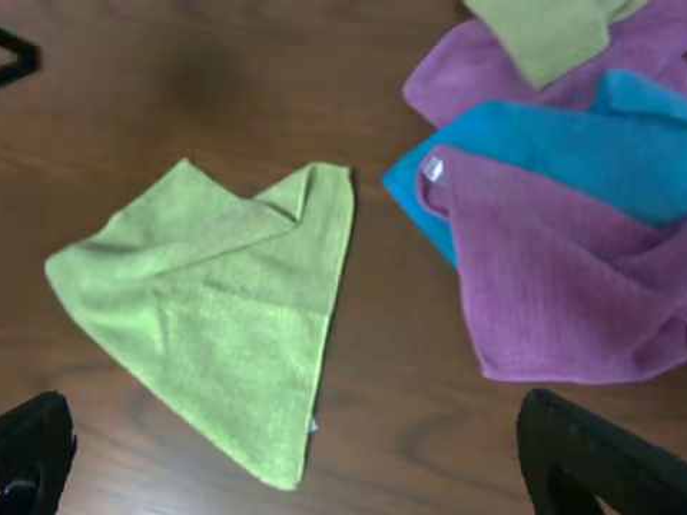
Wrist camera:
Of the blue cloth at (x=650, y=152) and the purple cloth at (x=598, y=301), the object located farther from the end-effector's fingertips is the blue cloth.
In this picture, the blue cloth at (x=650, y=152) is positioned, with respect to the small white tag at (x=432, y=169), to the right.
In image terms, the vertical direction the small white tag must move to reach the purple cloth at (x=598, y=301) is down.
